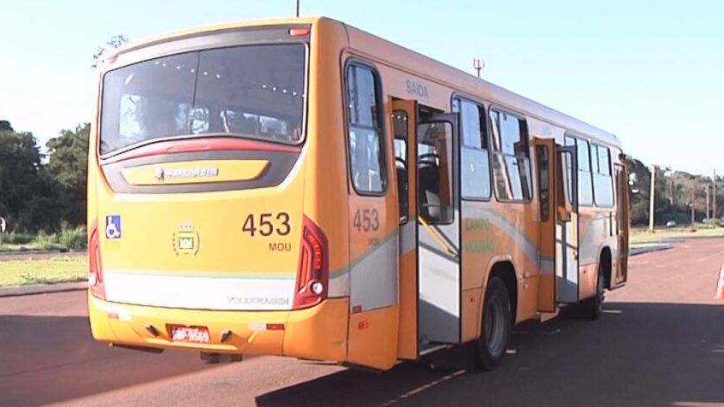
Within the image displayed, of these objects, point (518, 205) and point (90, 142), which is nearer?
point (90, 142)

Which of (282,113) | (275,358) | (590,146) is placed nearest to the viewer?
(282,113)

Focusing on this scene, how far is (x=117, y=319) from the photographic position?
7.57m

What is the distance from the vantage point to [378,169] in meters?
7.48

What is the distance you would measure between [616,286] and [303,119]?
11012 millimetres

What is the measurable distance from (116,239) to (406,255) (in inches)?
103

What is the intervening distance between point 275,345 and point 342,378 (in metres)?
2.81

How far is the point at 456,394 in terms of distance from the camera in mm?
8720

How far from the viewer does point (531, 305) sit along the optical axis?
11.3m

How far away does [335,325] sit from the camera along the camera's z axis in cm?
676

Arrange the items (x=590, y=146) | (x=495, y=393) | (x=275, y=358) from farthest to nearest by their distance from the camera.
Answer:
(x=590, y=146)
(x=275, y=358)
(x=495, y=393)

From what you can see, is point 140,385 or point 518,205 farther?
point 518,205

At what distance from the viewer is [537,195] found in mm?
11620

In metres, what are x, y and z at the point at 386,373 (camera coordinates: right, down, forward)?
(0.27, 1.91, 9.67)

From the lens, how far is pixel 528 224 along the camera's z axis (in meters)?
11.2

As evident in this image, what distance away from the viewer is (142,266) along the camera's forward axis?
24.4ft

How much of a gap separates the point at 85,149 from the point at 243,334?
62.0m

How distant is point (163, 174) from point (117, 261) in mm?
941

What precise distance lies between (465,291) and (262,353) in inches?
105

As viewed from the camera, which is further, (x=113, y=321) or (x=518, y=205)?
(x=518, y=205)

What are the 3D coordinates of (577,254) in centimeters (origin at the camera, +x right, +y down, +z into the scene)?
(320, 76, 1283)

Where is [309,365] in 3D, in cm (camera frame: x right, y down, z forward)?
(-62, 191, 1009)

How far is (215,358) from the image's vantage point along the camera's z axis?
7.76 meters
